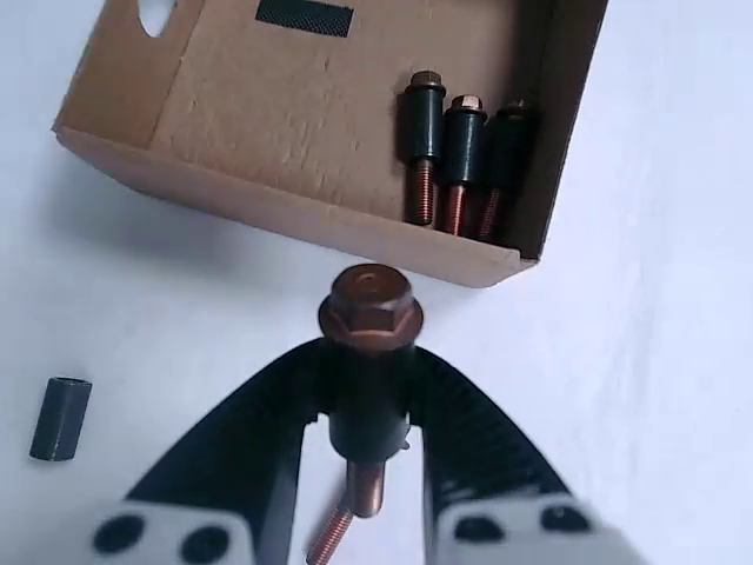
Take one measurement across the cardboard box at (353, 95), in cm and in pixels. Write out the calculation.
Real span ≈ 19.3 cm
Endpoints: (96, 27), (566, 151)
Span in the image = sqrt((566 - 96)^2 + (151 - 27)^2) = 486 px
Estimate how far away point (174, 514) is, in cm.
7.7
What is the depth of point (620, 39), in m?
0.28
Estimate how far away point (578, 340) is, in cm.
25.5
